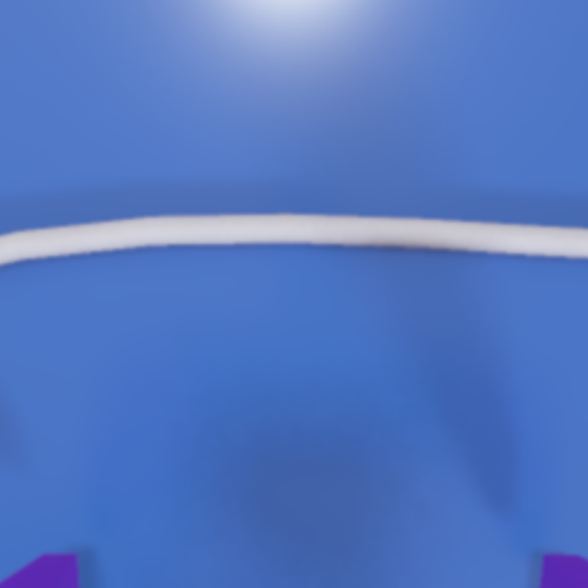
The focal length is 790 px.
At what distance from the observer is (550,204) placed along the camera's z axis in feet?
0.43

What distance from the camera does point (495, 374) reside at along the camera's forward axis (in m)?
0.14

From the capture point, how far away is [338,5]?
128 mm

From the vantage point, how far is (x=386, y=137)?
0.427 ft

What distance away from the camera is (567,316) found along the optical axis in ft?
0.44

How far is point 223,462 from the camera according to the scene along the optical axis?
0.14 metres
